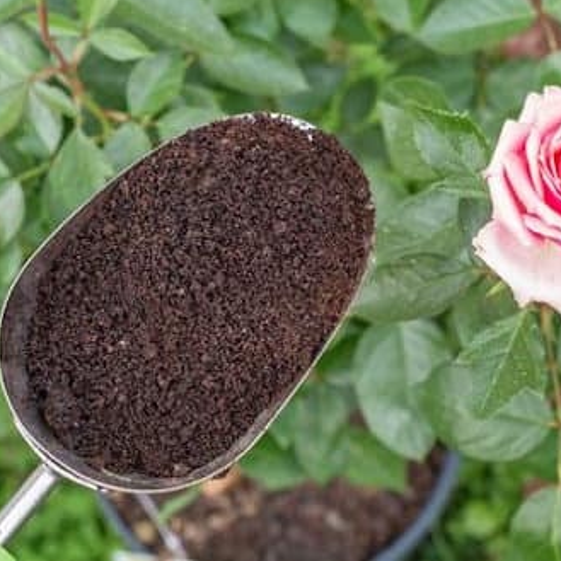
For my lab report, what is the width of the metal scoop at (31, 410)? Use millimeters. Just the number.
109
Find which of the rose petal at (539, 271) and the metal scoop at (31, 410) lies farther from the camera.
metal scoop
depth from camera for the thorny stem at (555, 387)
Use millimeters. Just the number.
834
